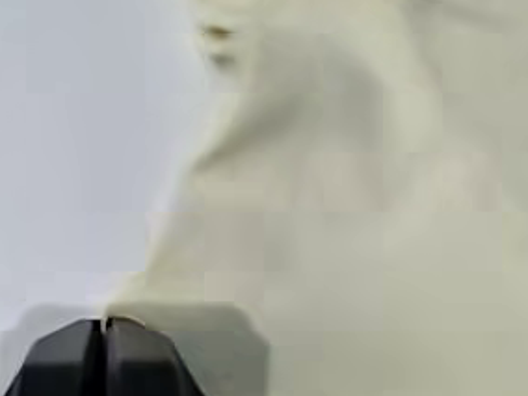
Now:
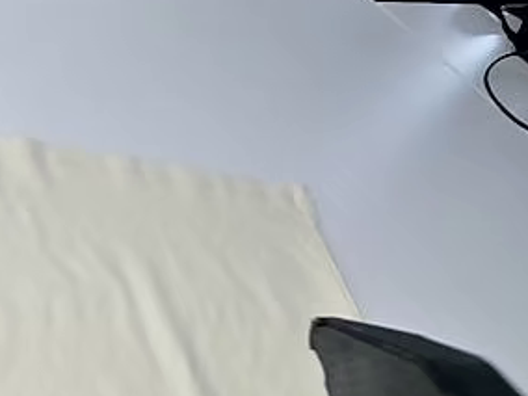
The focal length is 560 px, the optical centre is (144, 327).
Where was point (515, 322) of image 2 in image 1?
out of view
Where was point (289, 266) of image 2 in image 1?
out of view
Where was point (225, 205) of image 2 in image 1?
out of view
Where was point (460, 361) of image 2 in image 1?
on the gripper
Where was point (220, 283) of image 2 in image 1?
out of view
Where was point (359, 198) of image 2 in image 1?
out of view
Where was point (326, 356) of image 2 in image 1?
on the gripper
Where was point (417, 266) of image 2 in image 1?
out of view
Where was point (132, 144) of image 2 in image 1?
out of view
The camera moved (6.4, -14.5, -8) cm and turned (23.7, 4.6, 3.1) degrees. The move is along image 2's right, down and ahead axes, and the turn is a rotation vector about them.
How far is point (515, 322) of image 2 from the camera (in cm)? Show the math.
In image 1: out of view, so can't triangulate
Depth by eye ≈ 48.1 cm
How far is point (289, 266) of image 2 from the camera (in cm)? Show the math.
In image 1: out of view, so can't triangulate
Depth by eye ≈ 42.8 cm
